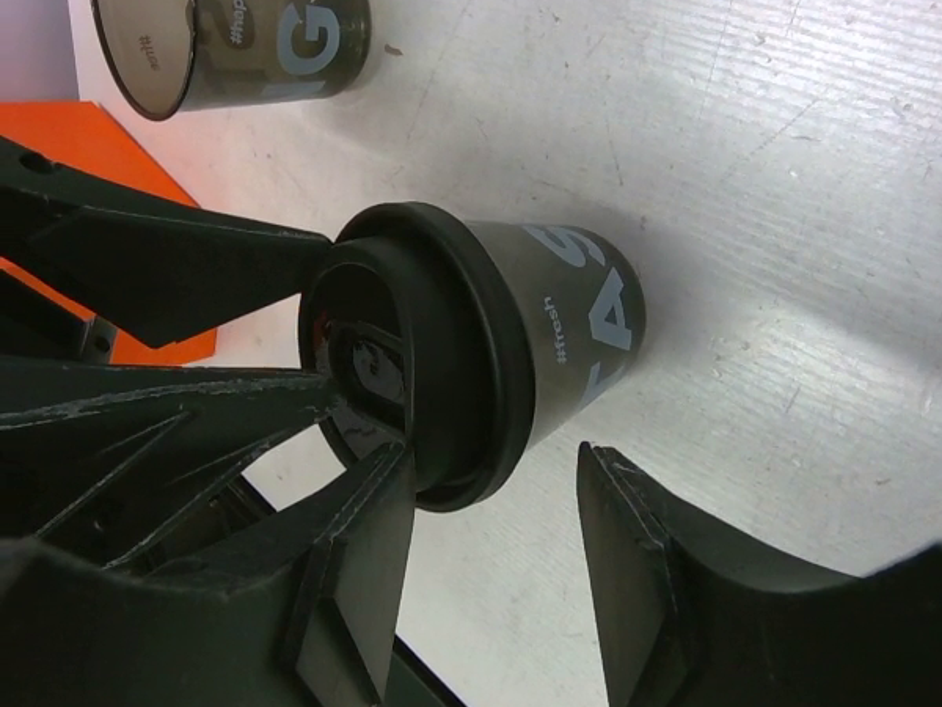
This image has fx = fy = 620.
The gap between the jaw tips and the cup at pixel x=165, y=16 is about 0.248 m.
